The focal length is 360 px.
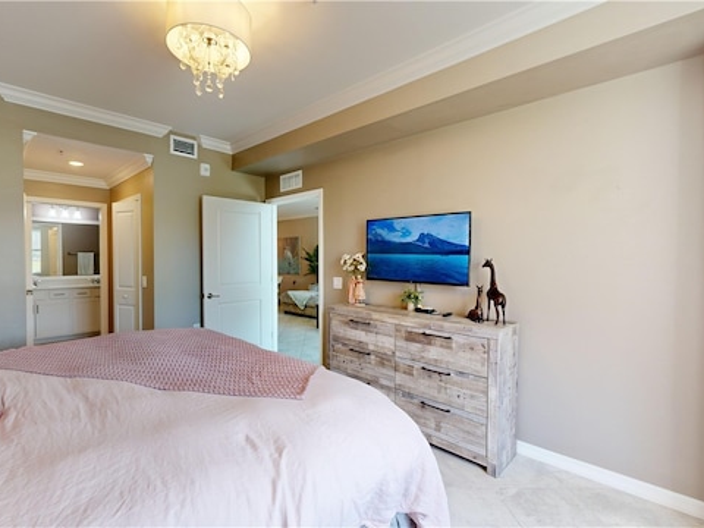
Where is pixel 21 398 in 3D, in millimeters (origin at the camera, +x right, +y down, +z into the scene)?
(-1226, 496, 1203)

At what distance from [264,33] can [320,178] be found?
179 centimetres

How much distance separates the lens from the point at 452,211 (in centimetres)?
283

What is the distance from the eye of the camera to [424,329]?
251 cm

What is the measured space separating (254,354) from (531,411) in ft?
6.29

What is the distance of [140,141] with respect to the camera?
3.31 metres

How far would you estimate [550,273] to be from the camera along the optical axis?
8.03 feet

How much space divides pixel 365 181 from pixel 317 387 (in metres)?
2.35

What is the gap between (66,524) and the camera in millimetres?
698

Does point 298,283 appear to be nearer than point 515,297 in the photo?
No

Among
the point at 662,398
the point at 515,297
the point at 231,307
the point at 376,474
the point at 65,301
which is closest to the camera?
the point at 376,474

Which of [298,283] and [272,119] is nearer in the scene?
[272,119]

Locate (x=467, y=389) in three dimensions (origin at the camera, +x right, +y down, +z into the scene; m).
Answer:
(0.71, 0.79, 2.33)

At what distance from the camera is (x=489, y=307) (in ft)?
8.45

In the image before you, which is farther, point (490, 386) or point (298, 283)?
point (298, 283)

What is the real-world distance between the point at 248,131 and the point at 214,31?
189cm

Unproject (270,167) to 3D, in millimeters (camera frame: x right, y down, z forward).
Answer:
(-949, -1094, 3991)

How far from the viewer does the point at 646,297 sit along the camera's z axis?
7.08ft

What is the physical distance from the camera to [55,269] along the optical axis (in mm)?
5294

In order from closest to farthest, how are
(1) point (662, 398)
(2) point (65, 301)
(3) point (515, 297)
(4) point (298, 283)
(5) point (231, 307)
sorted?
(1) point (662, 398)
(3) point (515, 297)
(5) point (231, 307)
(2) point (65, 301)
(4) point (298, 283)

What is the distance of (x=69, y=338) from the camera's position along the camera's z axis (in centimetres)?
496

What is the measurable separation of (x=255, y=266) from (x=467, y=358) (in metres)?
2.68

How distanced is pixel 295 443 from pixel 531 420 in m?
2.06
